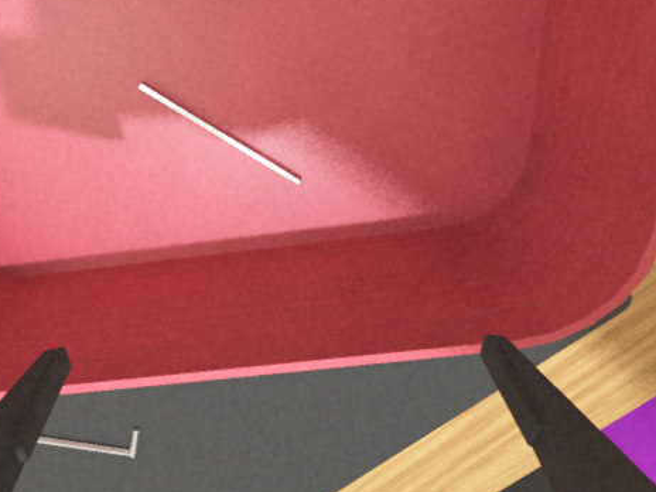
Q1. I want to know how far the bin located at (303,30) is from the camera. Use m.
A1. 0.190 m.

Q2. What is the vertical displacement of the hex key located at (95,446) from the gripper axis in the gripper frame? Use m.
A2. Moving 0.199 m down aligns it.

Q3. Give the end-effector-frame move to the driver bit located at (218,132), all three parts. Use m.
A3. Travel 0.023 m to the left, 0.018 m up and 0.111 m forward.

